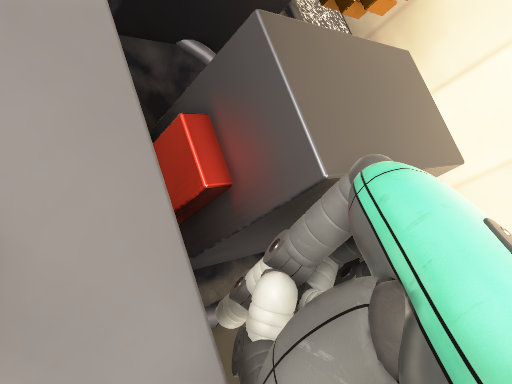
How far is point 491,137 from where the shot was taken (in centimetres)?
55.0

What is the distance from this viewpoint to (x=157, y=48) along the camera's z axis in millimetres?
383

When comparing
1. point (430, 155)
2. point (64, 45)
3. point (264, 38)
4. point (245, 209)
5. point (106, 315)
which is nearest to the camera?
point (106, 315)

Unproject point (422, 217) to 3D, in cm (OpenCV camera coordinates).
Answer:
(3.9, 0.6, 10.3)

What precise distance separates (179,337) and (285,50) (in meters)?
0.152

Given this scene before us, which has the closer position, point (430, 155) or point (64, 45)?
point (64, 45)

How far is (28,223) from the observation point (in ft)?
0.273

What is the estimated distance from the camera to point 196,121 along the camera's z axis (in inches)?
9.09

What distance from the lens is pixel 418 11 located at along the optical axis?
23.75 inches

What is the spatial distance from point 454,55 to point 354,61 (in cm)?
40.2

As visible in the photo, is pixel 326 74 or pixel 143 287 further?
pixel 326 74

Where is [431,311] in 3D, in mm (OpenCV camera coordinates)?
(34, 23, 83)

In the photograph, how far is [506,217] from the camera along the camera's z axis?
54.5 cm

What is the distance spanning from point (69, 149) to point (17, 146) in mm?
10

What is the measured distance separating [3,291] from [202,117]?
0.170 metres

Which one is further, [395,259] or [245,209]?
[245,209]

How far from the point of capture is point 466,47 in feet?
1.844

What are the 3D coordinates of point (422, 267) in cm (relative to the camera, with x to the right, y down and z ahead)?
(3.5, 1.6, 9.2)

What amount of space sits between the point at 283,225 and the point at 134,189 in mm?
171

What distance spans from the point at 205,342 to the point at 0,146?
5.9 cm

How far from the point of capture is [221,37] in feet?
1.357

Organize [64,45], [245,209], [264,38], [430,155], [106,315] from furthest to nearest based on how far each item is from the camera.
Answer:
[430,155] → [245,209] → [264,38] → [64,45] → [106,315]

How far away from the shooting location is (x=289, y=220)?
254 mm
